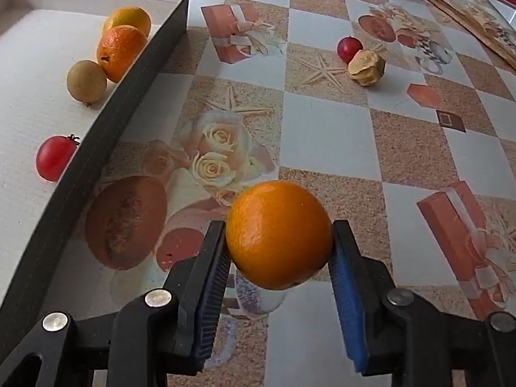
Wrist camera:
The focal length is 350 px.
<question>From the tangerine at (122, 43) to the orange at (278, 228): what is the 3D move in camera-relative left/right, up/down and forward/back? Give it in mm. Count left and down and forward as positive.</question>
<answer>[-93, 84, -93]</answer>
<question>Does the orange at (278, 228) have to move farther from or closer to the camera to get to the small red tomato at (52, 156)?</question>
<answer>farther</answer>
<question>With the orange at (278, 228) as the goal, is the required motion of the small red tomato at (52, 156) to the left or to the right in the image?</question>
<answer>right</answer>
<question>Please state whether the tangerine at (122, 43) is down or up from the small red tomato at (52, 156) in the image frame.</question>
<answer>up</answer>
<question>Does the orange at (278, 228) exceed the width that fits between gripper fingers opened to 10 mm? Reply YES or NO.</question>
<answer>YES</answer>
